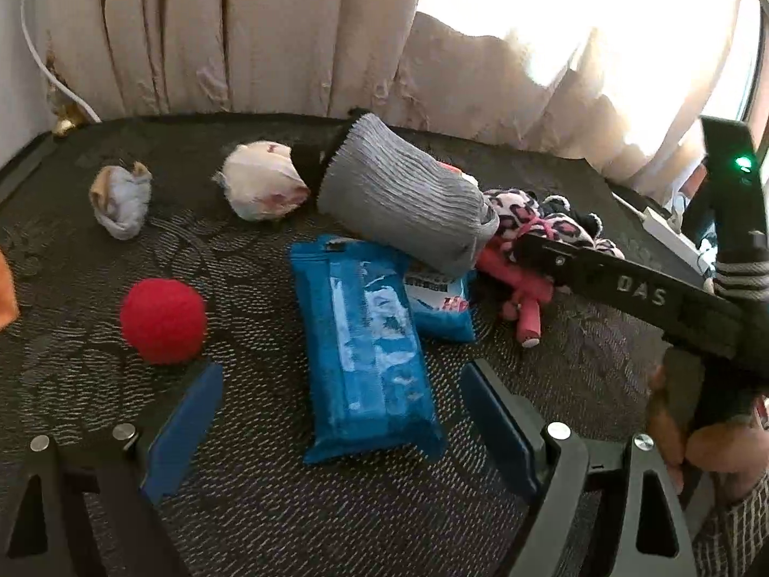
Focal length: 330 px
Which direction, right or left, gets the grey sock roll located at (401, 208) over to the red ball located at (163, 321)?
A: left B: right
A
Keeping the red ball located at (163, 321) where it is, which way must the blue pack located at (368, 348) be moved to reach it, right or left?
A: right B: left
B
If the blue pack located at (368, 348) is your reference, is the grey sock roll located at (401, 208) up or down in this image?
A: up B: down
A
